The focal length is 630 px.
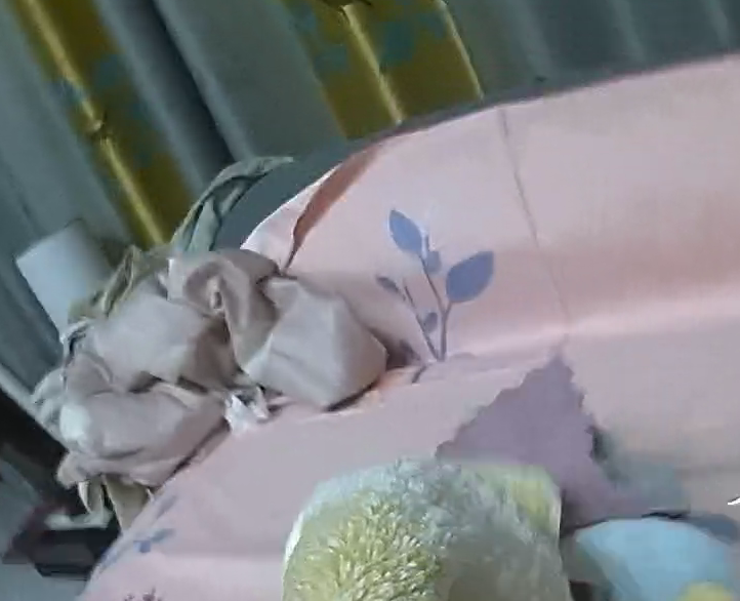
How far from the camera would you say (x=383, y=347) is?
2.095 feet

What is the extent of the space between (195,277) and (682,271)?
43.2cm

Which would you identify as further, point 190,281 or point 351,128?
point 351,128

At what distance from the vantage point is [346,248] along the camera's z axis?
2.047 ft

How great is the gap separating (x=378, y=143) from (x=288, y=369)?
0.25 metres

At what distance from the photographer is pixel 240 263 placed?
58.6 centimetres

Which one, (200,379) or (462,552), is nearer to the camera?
(462,552)

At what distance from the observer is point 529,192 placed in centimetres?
55.1

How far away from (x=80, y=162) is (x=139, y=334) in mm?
756

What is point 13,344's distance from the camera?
143.5 centimetres

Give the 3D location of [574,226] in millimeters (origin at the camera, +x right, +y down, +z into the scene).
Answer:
(176, -71, 534)

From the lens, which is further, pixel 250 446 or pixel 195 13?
pixel 195 13

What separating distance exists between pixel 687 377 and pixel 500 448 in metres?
0.23

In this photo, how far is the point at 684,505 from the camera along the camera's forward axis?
0.21m

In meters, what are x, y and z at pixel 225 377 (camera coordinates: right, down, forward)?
(-0.144, 0.075, 0.620)

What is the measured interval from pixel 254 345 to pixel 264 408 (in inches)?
2.46

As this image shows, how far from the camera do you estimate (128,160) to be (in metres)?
1.13

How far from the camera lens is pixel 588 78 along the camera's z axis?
599mm

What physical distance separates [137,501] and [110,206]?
0.73 metres

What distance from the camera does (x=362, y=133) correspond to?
1029 millimetres

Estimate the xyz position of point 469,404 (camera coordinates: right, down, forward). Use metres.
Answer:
(0.080, 0.081, 0.496)

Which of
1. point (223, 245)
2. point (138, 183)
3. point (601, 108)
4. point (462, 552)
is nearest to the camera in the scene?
point (462, 552)

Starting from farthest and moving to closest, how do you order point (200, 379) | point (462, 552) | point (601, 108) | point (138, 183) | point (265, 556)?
1. point (138, 183)
2. point (200, 379)
3. point (601, 108)
4. point (265, 556)
5. point (462, 552)
